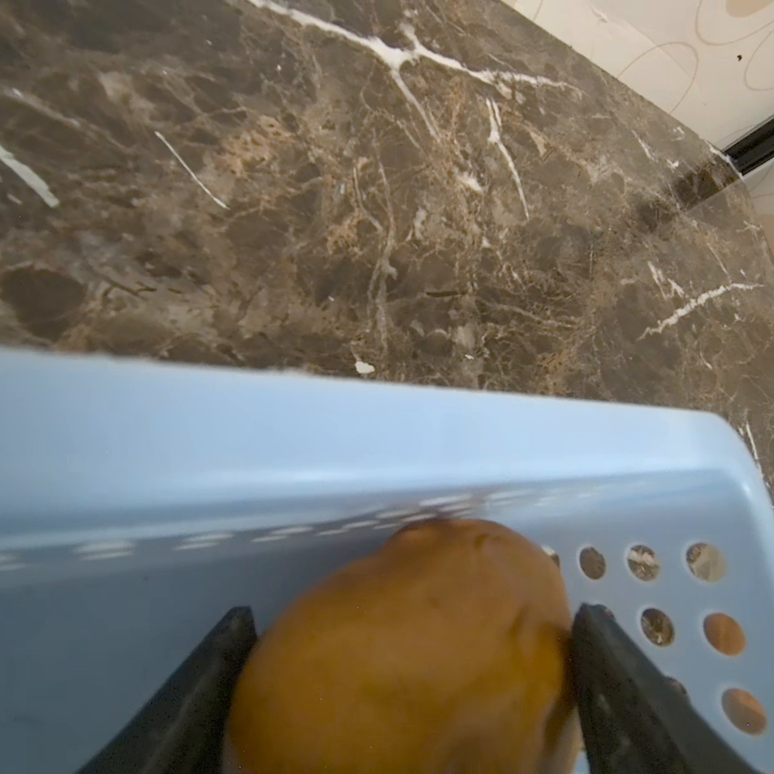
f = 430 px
Input: Tell me the distance from the viewpoint to the smoother tan potato near (407, 670).
Output: The smoother tan potato near (407, 670) is at a depth of 6.6 centimeters.
Input: How far left/right must the TCP travel to sit in line with the smoother tan potato near (407, 670)?
Output: Measured left/right from the fingertips, the smoother tan potato near (407, 670) sits 0.1 centimeters to the left.
